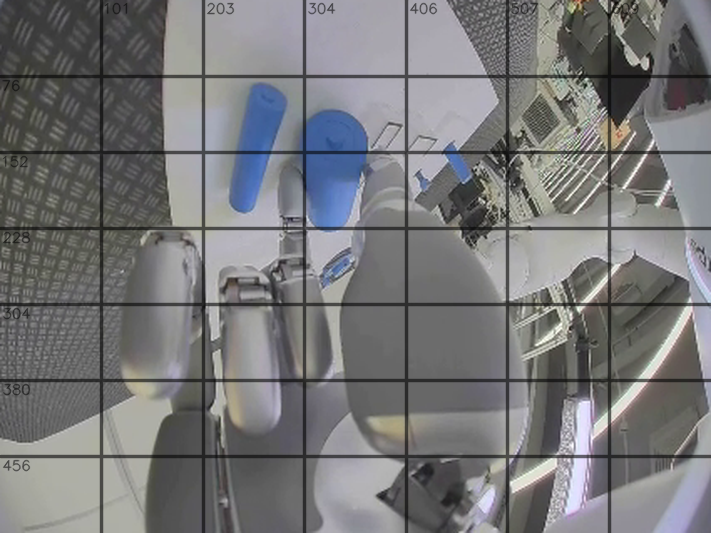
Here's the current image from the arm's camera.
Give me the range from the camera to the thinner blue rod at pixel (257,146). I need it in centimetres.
7.9 cm

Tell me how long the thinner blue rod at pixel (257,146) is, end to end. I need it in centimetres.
4.9 cm

